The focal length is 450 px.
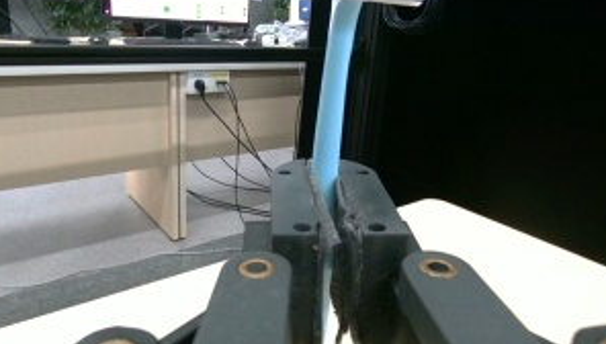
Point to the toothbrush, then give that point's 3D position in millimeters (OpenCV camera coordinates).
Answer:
(332, 95), at (6, -16, 96)

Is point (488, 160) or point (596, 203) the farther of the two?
point (488, 160)

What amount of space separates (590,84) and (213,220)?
4.642 feet

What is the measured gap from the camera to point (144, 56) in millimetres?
975

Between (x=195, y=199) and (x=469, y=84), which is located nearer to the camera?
(x=469, y=84)

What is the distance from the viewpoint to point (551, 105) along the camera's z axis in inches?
42.05

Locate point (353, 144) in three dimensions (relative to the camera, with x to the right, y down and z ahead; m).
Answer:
(0.161, -0.090, 1.454)

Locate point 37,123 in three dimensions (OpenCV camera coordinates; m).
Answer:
(-0.788, -0.143, 1.280)

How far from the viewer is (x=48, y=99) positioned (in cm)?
127.4

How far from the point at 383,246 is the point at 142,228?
1.889 metres

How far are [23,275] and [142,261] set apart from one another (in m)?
0.388

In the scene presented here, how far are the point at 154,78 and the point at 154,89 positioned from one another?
0.114 feet

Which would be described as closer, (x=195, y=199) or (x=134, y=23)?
(x=134, y=23)

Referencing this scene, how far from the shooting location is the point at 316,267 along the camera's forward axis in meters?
0.081

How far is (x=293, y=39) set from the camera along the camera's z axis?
5.946ft

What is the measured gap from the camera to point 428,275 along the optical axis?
0.071 m

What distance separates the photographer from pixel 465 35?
1.191 meters

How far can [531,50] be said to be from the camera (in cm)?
107.9
